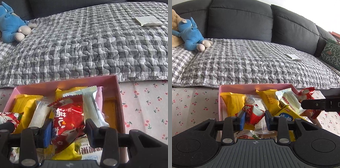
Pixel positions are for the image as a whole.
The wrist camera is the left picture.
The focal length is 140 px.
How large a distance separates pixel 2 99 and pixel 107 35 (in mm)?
367

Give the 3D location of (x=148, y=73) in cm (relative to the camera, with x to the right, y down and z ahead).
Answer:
(15.2, -2.5, 30.2)

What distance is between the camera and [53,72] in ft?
1.191

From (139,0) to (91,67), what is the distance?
60.7 cm

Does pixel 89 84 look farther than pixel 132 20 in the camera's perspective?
No

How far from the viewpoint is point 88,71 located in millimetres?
339

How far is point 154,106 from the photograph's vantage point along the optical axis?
26.9 centimetres

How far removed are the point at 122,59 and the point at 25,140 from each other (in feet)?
0.960

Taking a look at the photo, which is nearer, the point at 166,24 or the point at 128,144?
the point at 128,144

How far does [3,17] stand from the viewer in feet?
1.921

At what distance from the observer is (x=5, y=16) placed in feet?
1.903

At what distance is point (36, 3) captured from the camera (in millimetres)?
687

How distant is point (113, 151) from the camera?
0.066 m

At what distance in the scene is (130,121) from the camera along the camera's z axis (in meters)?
0.257

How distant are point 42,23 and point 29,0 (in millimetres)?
248

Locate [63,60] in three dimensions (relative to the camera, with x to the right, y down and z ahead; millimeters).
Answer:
(-54, -64, 363)

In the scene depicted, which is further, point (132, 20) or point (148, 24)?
point (132, 20)
